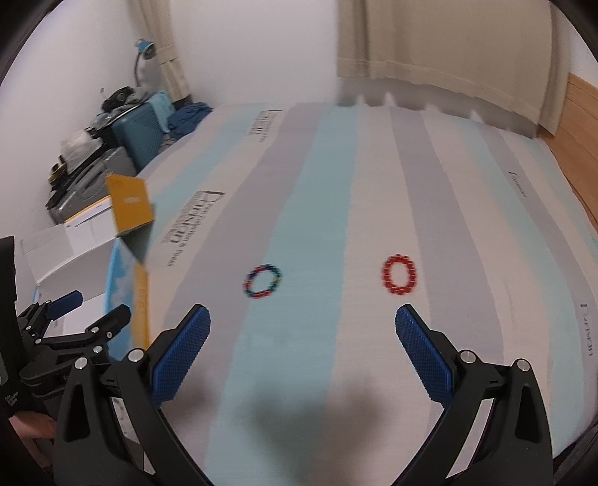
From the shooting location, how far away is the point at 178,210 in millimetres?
554

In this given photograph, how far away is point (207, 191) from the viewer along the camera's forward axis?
599mm

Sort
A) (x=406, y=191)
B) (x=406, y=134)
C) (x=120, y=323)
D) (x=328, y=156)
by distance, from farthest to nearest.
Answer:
1. (x=406, y=134)
2. (x=328, y=156)
3. (x=406, y=191)
4. (x=120, y=323)

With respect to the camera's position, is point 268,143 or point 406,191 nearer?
point 406,191

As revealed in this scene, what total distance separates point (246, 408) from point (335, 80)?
1.195 m

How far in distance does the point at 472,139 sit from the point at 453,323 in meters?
0.831

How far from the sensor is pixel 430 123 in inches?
30.63

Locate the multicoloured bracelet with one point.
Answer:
[263,280]

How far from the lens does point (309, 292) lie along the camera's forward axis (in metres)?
0.368

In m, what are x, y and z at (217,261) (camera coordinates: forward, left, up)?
(0.425, 0.172, -0.034)

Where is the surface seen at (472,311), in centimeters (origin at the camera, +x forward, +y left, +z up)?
(30.6, -28.4, -11.6)

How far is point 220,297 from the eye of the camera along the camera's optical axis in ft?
1.214

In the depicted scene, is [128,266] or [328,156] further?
[328,156]

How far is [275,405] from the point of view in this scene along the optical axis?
25.2 cm

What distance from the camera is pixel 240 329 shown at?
329mm

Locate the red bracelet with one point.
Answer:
[399, 274]

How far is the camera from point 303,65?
0.840 m

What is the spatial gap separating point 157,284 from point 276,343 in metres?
0.275

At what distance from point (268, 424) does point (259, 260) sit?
28.2cm
